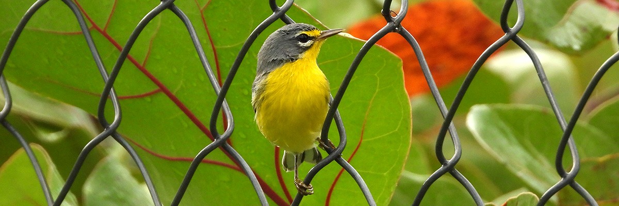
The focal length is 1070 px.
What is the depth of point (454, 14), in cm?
77.3
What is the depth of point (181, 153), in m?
0.560
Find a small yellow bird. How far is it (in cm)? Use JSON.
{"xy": [292, 94], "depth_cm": 54.5}
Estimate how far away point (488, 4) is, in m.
0.584
